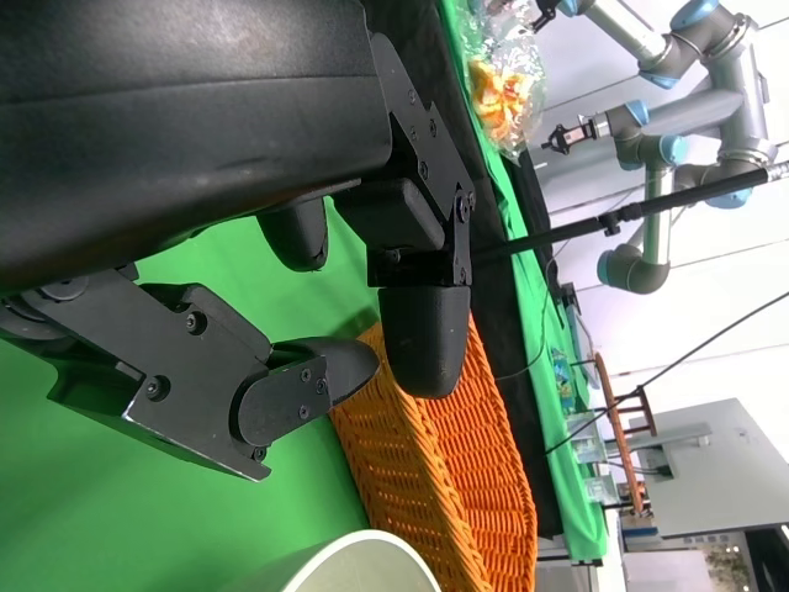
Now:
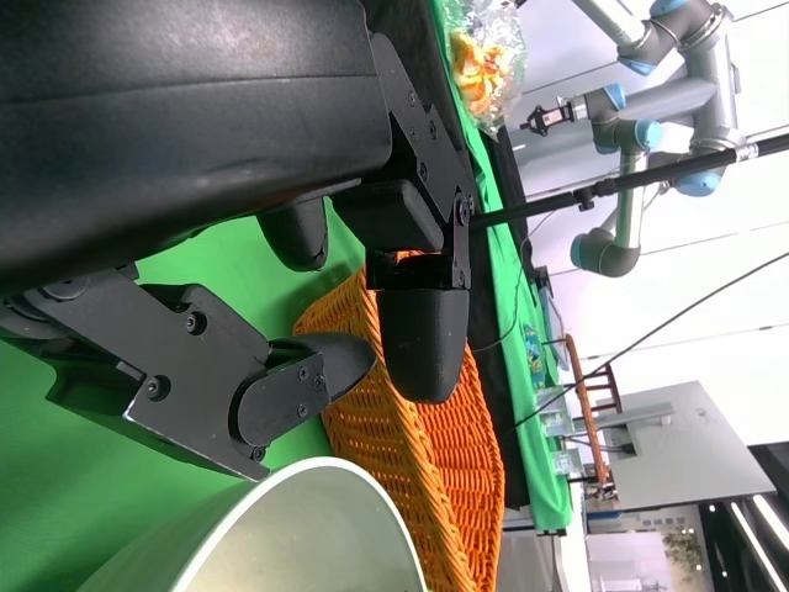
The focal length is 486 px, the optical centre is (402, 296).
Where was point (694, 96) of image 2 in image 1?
[720, 108]
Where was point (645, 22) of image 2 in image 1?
[665, 36]
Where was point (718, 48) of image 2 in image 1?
[743, 58]
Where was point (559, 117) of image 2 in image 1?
[580, 135]
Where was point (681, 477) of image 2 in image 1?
[722, 502]
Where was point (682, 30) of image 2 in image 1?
[704, 42]
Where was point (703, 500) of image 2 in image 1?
[746, 526]
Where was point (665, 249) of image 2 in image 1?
[697, 261]
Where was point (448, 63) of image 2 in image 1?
[467, 92]
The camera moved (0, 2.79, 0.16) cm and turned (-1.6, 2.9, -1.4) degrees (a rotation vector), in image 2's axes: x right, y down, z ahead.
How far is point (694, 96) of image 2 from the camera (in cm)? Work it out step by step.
Same point in image 1: (720, 108)
Lens distortion: small
With the camera's turn undone = (720, 108) rotated by (1.6, -2.9, 1.4) degrees = (694, 106)
Parallax in y = 106 - 96 = 10 px
Pixels from centre = 106 - 296 = -190 px
Depth = (focal length * move down - pixels from centre * move ahead) / parallax = (486 * 2.79 - (-190) * 0.16) / 10 = (1355.94 - (-30.4)) / 10 = 1386.34 / 10 = 138.6 cm
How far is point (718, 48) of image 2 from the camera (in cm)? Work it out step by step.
Same point in image 1: (743, 58)
Lens distortion: small
With the camera's turn undone = (743, 58) rotated by (1.6, -2.9, 1.4) degrees = (717, 57)
Parallax in y = 57 - 48 = 9 px, too small to triangulate
Estimated depth ≈ 134.7 cm
